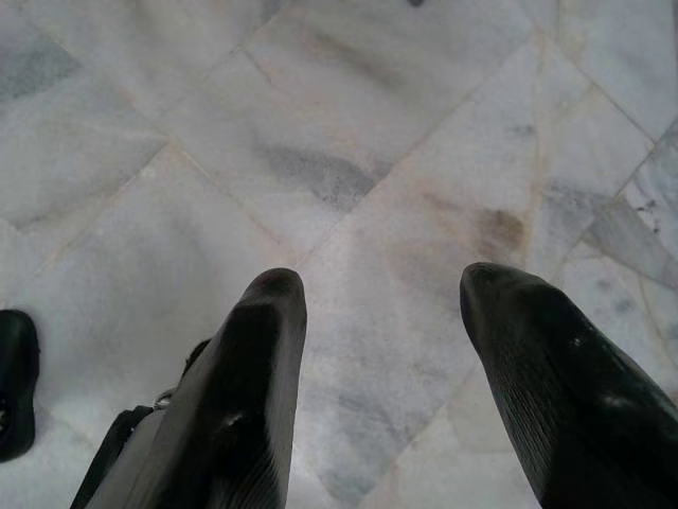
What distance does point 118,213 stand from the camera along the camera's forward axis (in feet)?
2.125

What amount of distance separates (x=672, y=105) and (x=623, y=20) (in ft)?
0.647

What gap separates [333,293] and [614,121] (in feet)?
2.120

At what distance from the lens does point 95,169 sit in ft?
2.140

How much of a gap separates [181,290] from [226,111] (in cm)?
29.3

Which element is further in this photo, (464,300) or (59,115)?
(59,115)

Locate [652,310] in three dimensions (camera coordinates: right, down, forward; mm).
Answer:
(573, 107, 780)

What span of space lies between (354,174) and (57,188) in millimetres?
455

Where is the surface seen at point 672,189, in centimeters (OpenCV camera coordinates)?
(64.4, -12.0, 82.5)

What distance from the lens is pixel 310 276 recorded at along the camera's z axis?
26.86 inches

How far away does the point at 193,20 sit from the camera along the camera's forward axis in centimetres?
70.8

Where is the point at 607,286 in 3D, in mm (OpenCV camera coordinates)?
(487, 64, 773)

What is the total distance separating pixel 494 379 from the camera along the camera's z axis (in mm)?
87

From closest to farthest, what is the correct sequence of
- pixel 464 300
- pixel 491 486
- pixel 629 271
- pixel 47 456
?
1. pixel 464 300
2. pixel 47 456
3. pixel 491 486
4. pixel 629 271

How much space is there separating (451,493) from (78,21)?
3.130 ft

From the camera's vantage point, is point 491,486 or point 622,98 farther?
point 622,98

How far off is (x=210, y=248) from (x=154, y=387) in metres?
0.218

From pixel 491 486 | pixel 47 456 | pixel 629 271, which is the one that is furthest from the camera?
pixel 629 271

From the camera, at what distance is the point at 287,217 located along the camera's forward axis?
2.255 feet

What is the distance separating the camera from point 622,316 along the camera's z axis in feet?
2.521

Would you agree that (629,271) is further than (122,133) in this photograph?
Yes

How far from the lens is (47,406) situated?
1.978 feet

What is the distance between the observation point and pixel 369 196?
28.11 inches
